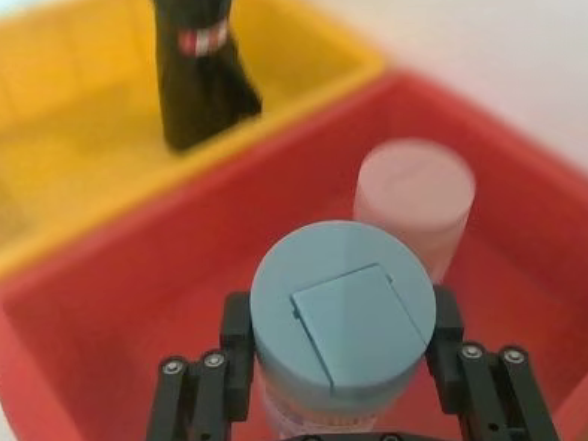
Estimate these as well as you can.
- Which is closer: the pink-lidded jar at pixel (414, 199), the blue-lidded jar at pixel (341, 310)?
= blue-lidded jar
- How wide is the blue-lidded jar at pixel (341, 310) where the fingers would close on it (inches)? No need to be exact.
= 2
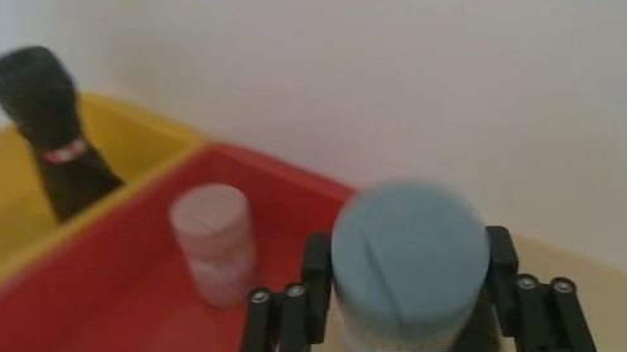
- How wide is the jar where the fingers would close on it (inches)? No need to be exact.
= 2
